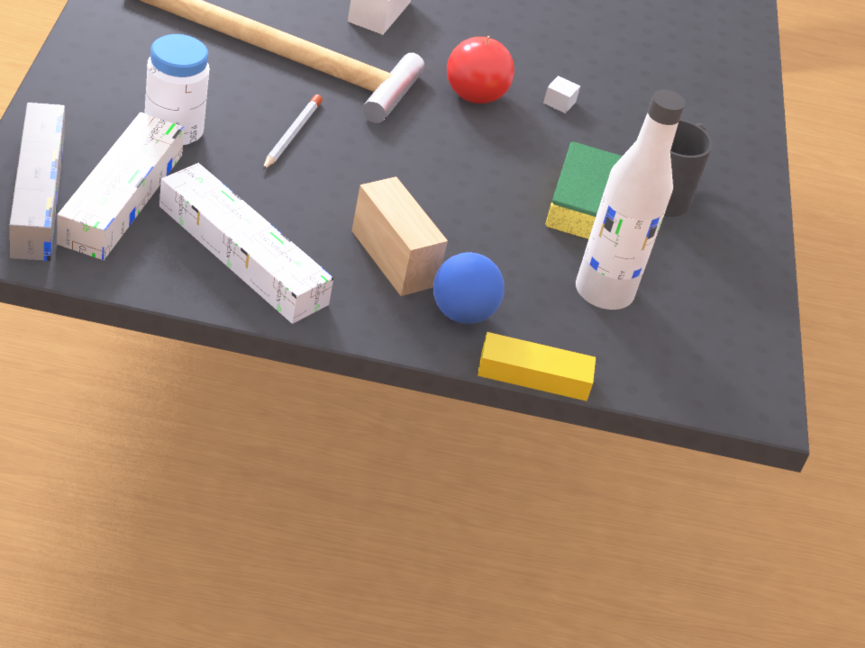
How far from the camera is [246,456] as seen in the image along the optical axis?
2.147 meters

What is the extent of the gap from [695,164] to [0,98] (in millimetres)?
1417

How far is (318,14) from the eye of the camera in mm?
1825

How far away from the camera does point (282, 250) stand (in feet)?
4.804

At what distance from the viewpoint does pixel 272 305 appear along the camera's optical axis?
4.786 ft

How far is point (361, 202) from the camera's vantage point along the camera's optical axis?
4.999 feet

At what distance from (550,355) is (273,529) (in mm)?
737

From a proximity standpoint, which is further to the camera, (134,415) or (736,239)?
(134,415)

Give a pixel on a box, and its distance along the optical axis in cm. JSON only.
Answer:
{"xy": [37, 183], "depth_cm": 146.5}

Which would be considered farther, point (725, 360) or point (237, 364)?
point (237, 364)

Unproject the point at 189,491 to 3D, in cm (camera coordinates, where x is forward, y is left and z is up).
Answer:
(208.6, 32.1, -22.2)

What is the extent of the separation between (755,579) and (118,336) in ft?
3.145

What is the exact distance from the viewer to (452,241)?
1.573 metres

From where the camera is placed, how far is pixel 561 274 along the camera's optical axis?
5.134 ft

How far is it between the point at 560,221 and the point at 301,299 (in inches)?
12.36

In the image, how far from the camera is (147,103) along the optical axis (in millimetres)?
1581

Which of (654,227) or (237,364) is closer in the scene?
(654,227)

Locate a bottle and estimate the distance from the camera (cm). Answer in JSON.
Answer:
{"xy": [632, 210], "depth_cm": 145.5}

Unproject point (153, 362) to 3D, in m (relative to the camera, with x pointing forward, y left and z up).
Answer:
(2.243, 0.397, -0.054)
